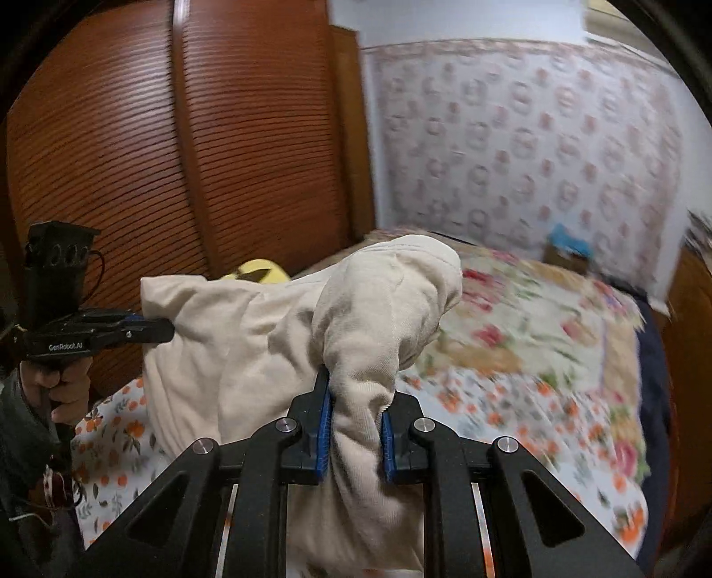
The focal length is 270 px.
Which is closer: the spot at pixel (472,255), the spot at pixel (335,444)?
spot at pixel (335,444)
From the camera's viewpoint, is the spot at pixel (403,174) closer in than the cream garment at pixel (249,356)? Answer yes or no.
no
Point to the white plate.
not in view
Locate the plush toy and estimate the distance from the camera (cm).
plush toy not visible
